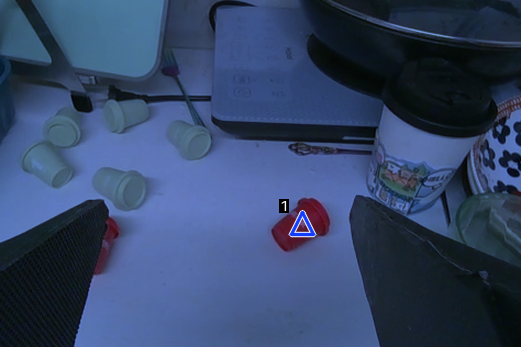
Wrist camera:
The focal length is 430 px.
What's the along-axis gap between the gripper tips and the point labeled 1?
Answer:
Approximately 0.104 m.
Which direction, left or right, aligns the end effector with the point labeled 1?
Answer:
Going by the photo, right.
